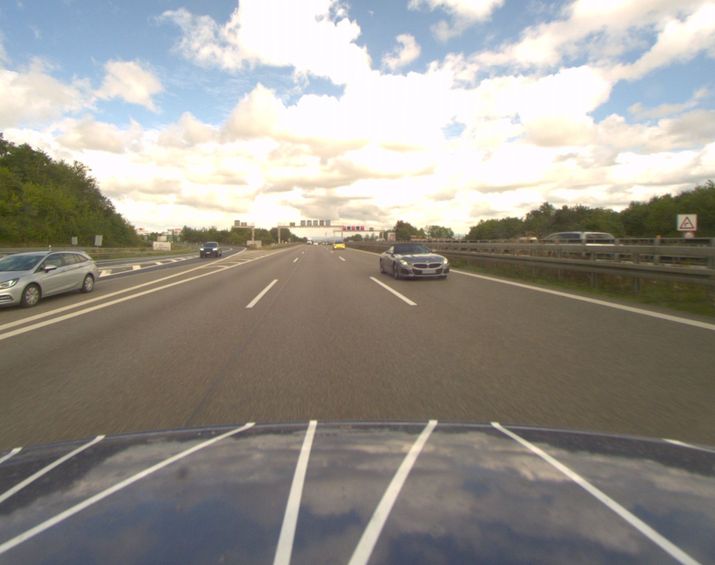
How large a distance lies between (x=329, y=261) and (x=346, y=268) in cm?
661

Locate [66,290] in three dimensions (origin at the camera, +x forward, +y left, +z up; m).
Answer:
(9.72, 8.78, -0.27)

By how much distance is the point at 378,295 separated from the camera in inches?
410

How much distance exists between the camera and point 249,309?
8544 millimetres

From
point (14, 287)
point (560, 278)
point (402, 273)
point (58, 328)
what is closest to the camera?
point (58, 328)

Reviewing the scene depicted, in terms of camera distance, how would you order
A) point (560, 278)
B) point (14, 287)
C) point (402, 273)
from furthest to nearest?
1. point (402, 273)
2. point (560, 278)
3. point (14, 287)

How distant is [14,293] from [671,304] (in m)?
15.2

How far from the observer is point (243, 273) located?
58.9 feet

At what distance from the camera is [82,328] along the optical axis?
673 cm

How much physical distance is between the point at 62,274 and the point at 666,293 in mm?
16066

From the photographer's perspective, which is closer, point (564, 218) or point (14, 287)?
point (14, 287)

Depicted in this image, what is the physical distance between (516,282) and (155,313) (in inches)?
441

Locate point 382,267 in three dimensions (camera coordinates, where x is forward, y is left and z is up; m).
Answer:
(15.47, -0.92, 0.70)

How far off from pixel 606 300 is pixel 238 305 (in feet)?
30.1

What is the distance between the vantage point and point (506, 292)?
35.6 ft

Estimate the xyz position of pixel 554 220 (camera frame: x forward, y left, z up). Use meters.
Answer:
(78.51, -40.20, 13.41)

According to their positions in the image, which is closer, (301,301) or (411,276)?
(301,301)

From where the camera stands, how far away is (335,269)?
1924 centimetres

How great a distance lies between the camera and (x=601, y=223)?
226ft

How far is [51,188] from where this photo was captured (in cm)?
5688

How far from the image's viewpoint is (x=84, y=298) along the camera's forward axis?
34.7 ft

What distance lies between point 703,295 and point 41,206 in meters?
78.0

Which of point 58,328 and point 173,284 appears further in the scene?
point 173,284
